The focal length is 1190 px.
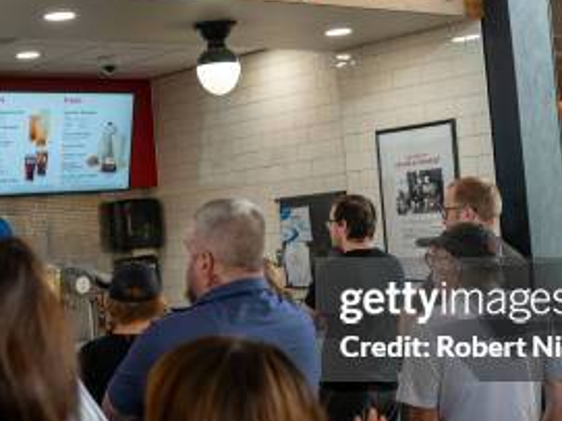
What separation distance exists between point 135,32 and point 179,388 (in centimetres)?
401

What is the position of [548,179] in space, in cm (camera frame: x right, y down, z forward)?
(123, -15, 559)

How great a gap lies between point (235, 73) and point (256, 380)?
3.98m

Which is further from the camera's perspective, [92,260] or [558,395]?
[92,260]

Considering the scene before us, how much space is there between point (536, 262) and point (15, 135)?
13.7 ft

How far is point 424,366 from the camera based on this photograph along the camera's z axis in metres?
3.12

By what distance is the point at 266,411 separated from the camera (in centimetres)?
142

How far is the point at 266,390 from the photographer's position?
1437mm

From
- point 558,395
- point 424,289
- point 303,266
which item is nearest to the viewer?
point 558,395

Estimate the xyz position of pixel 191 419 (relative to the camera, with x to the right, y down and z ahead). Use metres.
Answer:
(-0.11, 0.25, 1.42)

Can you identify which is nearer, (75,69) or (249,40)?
(249,40)

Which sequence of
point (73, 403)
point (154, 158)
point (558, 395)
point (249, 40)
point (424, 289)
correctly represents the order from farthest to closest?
point (154, 158), point (249, 40), point (424, 289), point (558, 395), point (73, 403)

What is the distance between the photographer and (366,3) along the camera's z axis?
5119 mm

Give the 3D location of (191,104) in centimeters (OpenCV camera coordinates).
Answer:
(-64, -76, 851)

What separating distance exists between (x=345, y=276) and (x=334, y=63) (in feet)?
8.28

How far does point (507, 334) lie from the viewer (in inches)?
124

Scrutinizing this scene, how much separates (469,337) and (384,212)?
312 cm

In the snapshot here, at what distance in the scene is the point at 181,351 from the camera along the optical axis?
1.51 meters

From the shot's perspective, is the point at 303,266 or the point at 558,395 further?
the point at 303,266

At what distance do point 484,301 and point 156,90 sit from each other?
602cm

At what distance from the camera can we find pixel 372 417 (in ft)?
6.58

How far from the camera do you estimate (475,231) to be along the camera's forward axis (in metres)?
3.16

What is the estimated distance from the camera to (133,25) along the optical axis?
5.12 m
